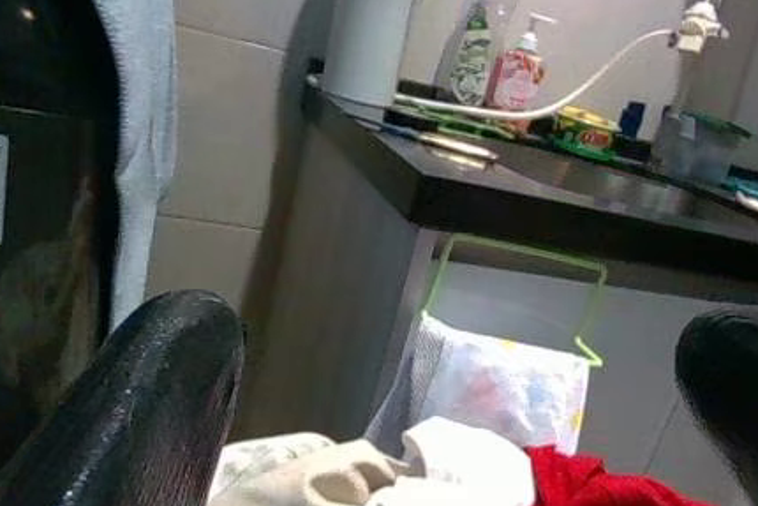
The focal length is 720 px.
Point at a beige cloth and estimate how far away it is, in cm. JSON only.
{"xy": [291, 492], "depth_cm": 30.4}
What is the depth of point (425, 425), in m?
0.34
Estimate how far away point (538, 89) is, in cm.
122.0
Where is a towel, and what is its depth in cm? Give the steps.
Location: (513, 390)
Opposite edges: (396, 380), (578, 430)
Size in the image = √((578 - 396)² + (430 - 380)²) = 189 px
True size ≈ 16.6 cm
Depth = focal length × true size / size in the image = 720 × 16.6 / 189 = 63.2 cm
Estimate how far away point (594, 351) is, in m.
0.74
